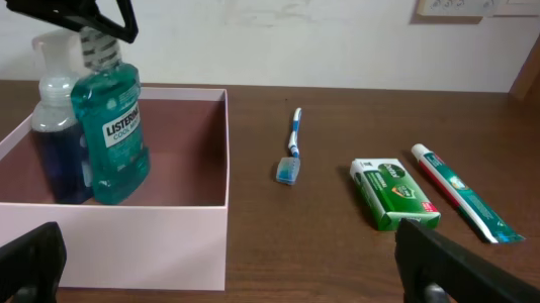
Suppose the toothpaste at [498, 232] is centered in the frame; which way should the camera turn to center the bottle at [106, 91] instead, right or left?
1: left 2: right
1
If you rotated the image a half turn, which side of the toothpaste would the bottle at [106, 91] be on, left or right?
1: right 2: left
1
